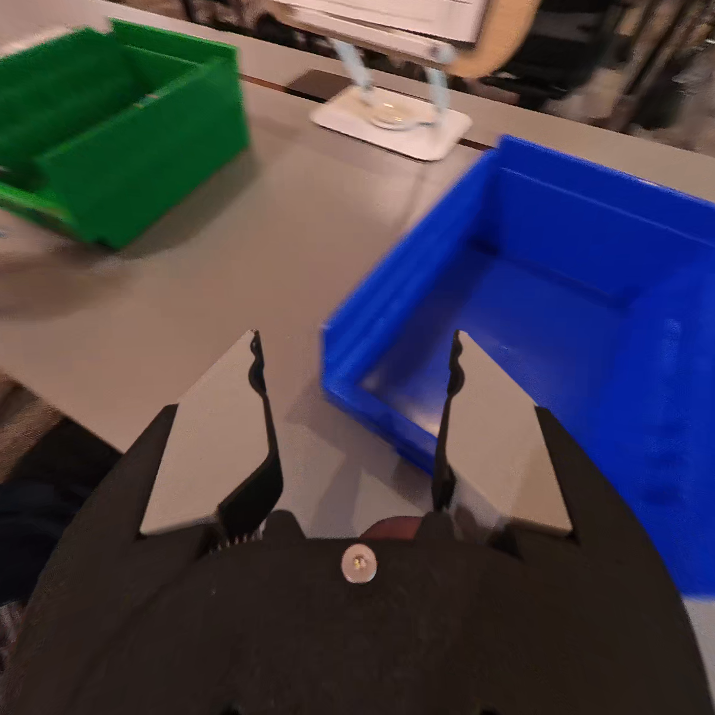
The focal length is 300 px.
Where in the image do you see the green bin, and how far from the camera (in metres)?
(162, 155), 0.333 metres

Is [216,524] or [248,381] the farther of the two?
[248,381]

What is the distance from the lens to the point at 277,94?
0.535 meters

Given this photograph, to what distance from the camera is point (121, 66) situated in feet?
1.421

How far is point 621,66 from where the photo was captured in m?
2.632

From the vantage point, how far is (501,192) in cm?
31.2

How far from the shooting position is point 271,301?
31.0 cm

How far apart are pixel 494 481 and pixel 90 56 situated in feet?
2.179

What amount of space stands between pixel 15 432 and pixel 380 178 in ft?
4.481

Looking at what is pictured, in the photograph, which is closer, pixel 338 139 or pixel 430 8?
pixel 430 8

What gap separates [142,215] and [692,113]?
12.135 ft

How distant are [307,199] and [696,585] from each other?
45.5 centimetres

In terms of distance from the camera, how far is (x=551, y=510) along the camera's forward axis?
0.062 metres

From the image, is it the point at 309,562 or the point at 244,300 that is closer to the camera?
the point at 309,562

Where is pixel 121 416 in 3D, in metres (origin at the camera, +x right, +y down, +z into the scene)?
(-0.195, 0.049, 0.247)

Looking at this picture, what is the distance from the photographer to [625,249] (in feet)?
0.940

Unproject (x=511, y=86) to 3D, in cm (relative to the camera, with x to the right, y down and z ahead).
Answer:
(79.2, -139.4, 154.3)

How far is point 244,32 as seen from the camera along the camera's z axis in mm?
2216
